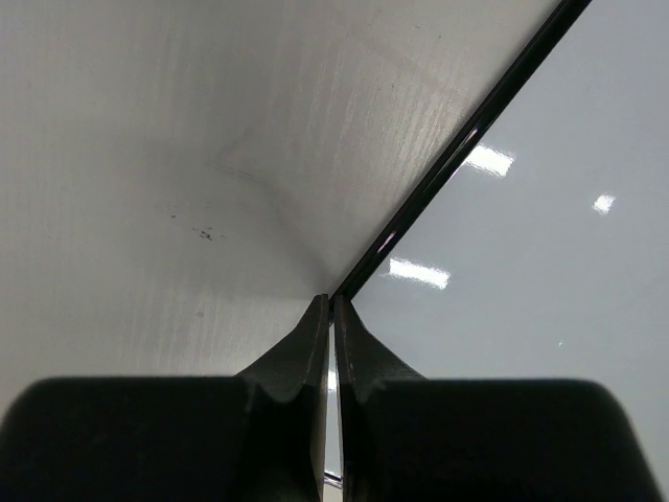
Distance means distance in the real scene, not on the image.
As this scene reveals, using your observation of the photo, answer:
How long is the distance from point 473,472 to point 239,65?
0.12m

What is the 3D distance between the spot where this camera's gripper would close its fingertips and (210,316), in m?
0.05

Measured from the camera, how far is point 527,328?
0.16 metres

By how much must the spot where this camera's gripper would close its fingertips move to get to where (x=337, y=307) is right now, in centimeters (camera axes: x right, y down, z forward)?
(0.2, -0.1, -1.4)

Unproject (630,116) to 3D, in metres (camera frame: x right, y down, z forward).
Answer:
(0.094, -0.045, 0.130)

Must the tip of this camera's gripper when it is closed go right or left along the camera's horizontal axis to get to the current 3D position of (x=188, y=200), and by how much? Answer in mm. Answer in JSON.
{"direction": "left", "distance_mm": 48}

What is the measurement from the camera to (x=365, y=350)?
94 mm

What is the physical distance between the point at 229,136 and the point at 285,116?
1.9cm

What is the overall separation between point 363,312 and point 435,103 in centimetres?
7.8

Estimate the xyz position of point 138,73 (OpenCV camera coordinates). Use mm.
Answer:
(-59, -54, 120)

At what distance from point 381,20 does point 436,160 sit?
0.147 feet

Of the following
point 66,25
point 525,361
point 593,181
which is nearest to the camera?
point 66,25

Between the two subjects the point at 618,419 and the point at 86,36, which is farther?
the point at 86,36

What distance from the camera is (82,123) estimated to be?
0.12m

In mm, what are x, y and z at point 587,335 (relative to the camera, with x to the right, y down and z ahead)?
(103, 32, 167)

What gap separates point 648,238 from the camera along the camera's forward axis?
0.488 feet

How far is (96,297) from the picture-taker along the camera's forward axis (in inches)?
5.98

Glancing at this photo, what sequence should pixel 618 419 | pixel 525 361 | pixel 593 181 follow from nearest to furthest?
pixel 618 419 < pixel 593 181 < pixel 525 361

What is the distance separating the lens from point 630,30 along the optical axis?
12.1 centimetres

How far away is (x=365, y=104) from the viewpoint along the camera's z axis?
126 mm

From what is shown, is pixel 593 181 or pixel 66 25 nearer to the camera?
pixel 66 25

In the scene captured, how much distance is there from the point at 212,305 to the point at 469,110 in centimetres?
11.3

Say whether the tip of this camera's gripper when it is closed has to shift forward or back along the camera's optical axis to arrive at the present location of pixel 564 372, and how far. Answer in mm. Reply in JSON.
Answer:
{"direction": "forward", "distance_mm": 25}

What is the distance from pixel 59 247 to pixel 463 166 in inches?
5.59

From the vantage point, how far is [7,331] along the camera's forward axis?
0.16 meters

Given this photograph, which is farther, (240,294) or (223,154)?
(240,294)

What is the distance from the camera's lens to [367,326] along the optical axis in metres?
0.16
